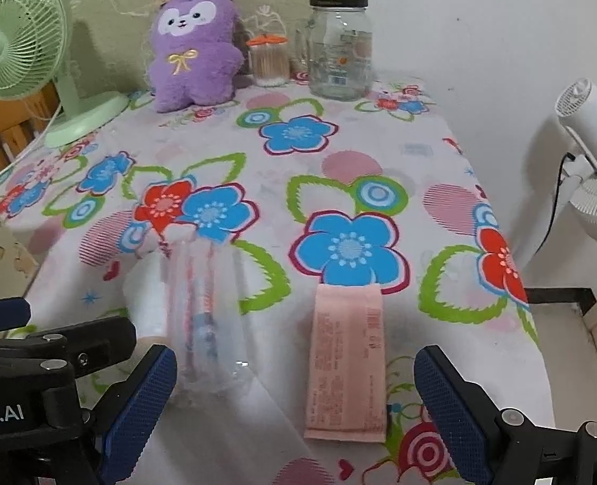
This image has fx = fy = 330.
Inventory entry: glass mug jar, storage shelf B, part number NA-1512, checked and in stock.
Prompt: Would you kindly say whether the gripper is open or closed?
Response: The gripper is open.

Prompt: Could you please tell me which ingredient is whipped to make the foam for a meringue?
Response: Egg whites.

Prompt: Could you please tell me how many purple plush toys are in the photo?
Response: There is one purple plush toy.

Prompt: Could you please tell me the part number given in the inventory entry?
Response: The part number is NA-1512.

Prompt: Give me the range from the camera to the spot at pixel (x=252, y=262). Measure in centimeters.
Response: 21.6 cm

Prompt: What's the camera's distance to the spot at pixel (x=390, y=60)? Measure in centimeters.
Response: 47.3 cm

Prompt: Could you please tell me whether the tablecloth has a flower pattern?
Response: Yes, it does.

